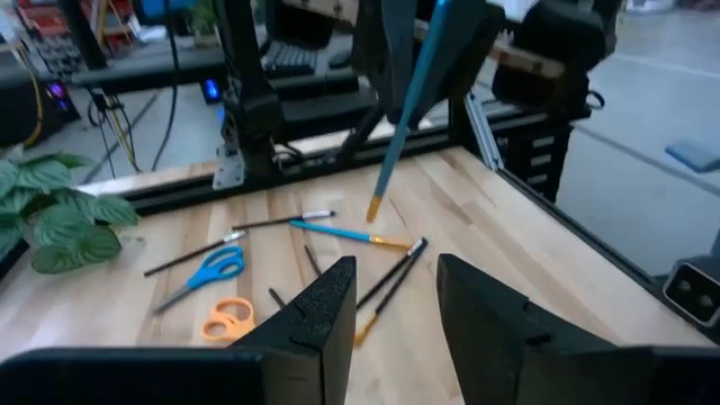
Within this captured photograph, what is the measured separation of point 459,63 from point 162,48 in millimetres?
1183

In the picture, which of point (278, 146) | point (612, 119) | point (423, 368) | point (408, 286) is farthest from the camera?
point (612, 119)

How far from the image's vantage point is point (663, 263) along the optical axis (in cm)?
148.9

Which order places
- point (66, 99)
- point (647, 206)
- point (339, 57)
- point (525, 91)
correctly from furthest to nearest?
point (66, 99) > point (647, 206) > point (339, 57) > point (525, 91)

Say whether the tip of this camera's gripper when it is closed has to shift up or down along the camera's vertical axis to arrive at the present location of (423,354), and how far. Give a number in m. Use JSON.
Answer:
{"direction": "down", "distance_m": 0.115}

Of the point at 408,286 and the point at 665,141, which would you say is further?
the point at 665,141

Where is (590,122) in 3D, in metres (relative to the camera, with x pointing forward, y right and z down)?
(2.683, 1.685, -0.623)

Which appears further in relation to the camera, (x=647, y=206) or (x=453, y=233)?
(x=647, y=206)

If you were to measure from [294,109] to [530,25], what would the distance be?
0.952 meters

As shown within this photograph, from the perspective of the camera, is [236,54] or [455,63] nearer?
[455,63]

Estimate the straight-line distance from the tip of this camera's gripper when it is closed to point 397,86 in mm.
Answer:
91

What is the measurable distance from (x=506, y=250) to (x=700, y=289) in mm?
171

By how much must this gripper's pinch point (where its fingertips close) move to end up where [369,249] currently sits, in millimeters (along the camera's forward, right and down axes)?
(349, -2, 35)

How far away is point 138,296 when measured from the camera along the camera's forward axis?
432mm

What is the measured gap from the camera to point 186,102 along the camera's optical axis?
4103 mm

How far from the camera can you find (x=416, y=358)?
326 millimetres

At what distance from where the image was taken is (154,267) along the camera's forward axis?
0.474 metres

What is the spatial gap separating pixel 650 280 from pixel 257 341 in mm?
437

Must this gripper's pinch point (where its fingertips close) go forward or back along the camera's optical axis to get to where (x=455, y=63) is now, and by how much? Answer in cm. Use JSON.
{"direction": "forward", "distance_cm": 6.7}

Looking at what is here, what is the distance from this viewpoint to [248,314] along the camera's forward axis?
0.388 metres

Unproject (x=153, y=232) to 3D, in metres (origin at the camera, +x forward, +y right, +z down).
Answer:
(0.543, -0.315, 0.040)

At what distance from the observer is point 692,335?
314mm

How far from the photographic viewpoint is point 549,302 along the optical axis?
360mm

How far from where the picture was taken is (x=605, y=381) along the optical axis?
0.138 feet

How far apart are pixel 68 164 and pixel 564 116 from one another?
0.831 meters

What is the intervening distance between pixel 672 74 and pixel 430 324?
422.6cm

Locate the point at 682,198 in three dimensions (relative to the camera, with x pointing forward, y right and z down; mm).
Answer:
(1827, 1618, -37)
